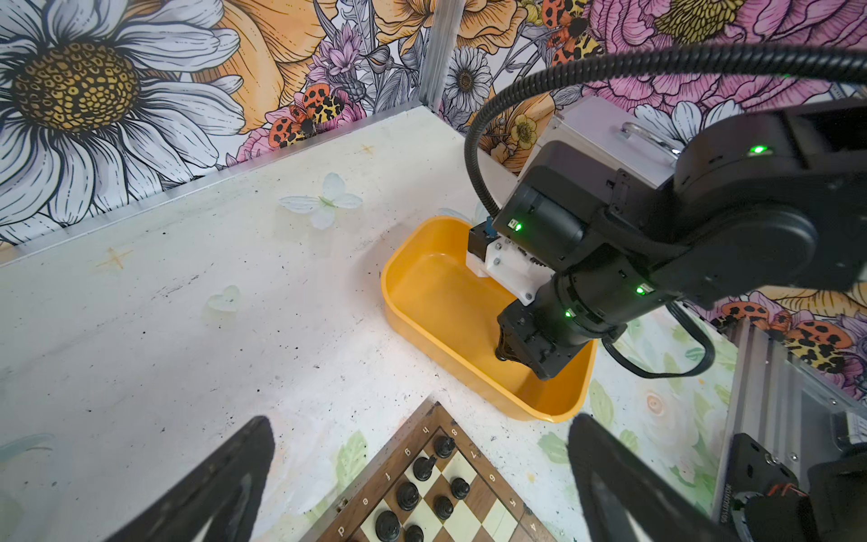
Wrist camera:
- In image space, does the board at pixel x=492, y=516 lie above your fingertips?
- no
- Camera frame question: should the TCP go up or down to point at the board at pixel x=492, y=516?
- down
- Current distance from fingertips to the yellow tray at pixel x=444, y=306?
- approx. 12.3 in
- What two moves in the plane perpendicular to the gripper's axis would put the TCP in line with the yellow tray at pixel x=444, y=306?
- 1.3 in to the right and 5.7 in down
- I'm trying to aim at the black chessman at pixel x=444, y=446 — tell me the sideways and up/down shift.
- 0.9 in to the right and 7.6 in down
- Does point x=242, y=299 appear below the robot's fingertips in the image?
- no
